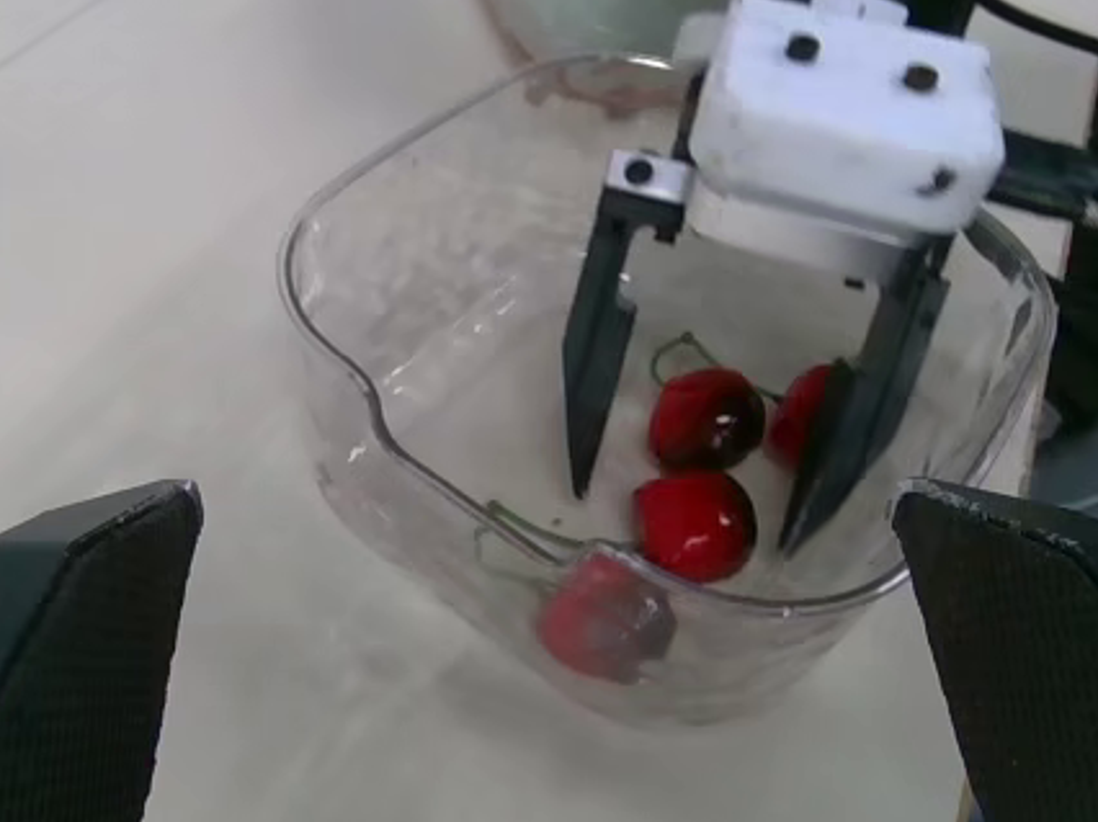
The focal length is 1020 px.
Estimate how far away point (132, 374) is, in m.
0.292
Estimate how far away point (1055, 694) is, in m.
0.075
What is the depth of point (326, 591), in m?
0.254
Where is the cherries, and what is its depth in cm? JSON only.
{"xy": [697, 516], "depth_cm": 24.7}
